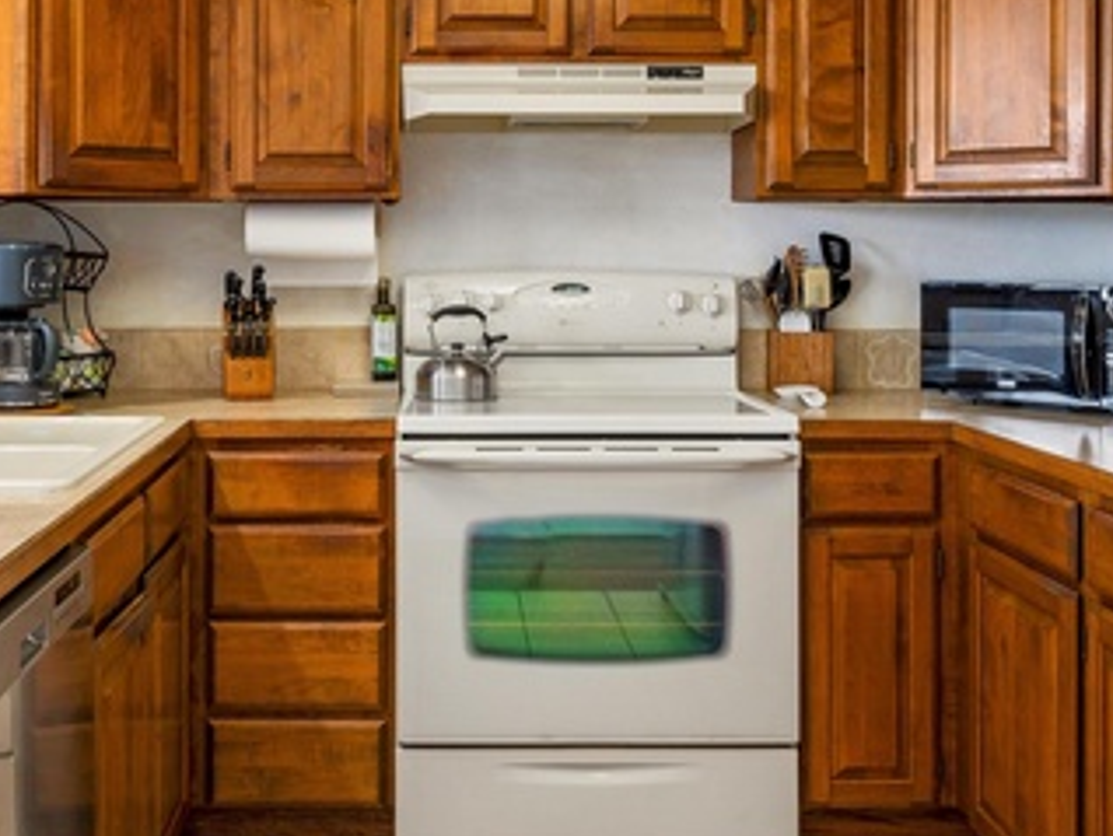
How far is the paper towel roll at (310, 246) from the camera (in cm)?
343.2
